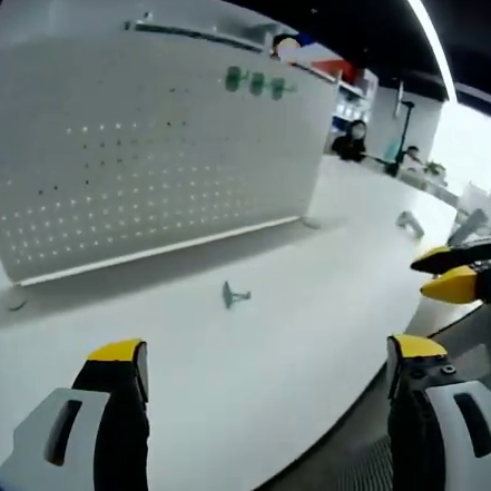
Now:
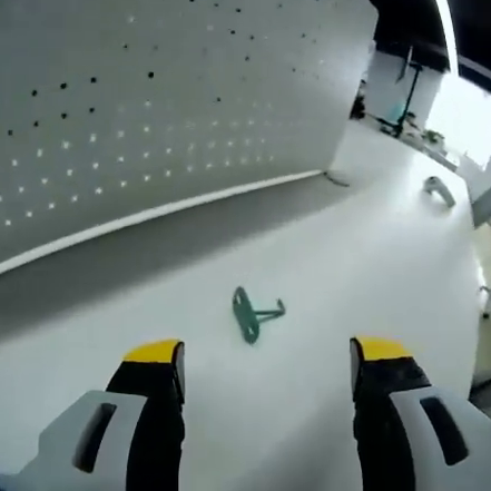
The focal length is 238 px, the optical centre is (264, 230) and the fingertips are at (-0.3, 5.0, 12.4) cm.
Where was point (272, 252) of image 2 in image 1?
[249, 269]
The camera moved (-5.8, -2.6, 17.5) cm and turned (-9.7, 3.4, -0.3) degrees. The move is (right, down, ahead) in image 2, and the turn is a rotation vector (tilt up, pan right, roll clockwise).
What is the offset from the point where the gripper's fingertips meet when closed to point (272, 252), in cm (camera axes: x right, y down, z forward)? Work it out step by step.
Same point in image 1: (249, 269)
Lens distortion: small
With the camera's turn undone = (249, 269) rotated by (9.7, -3.4, 0.3) degrees = (235, 228)
Shift in x = 235 - 272 = -37 px
Pixels from centre = 235 - 264 = -29 px
Depth = (focal length * move right - pixels from centre * move ahead) / shift = (238 * (-5.8) - (-29) * 17.5) / (-37) = (-1380.4 - (-507.5)) / (-37) = -872.9 / (-37) = 23.6 cm
Right of the camera = (x - centre x) * depth / focal length = (272 - 264) * 23.6 / 238 = 0.8 cm
Down from the camera = (y - centre y) * depth / focal length = (252 - 230) * 23.6 / 238 = 2.2 cm
Offset = (right, down, depth) - fingertips = (0.8, 2.2, 23.6) - (-0.3, 5.0, 12.4) = (1.1, -2.8, 11.2) cm
Between the fingers? no
